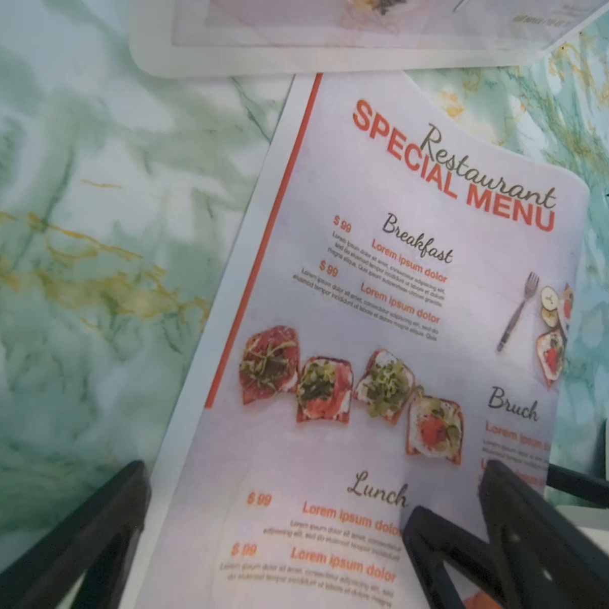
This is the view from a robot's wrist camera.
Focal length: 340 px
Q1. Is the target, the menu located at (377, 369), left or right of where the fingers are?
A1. right

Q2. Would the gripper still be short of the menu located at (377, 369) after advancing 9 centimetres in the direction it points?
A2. nope

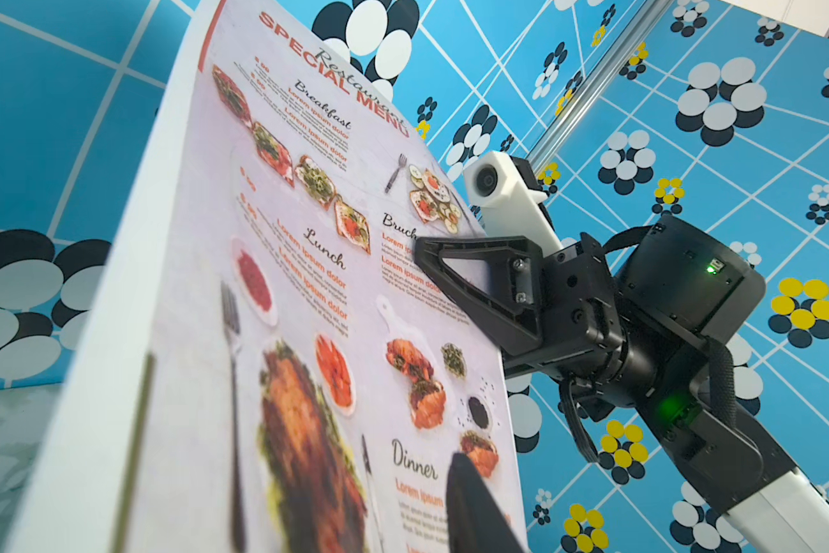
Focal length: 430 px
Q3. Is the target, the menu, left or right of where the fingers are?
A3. left

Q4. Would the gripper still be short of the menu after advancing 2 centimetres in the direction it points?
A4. yep

